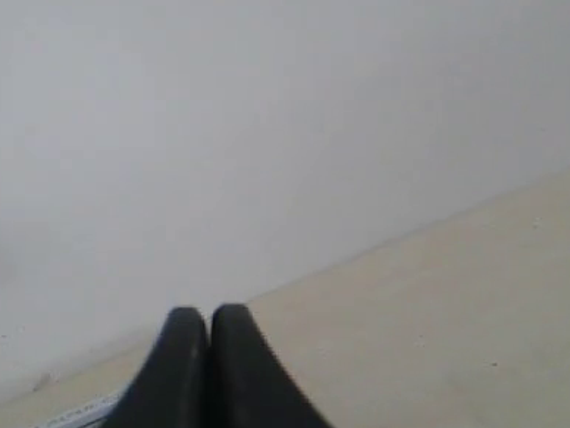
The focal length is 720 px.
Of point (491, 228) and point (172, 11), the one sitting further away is point (491, 228).
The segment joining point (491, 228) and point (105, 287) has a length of 36cm.
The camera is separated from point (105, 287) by 69cm.
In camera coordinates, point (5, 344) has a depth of 69cm.
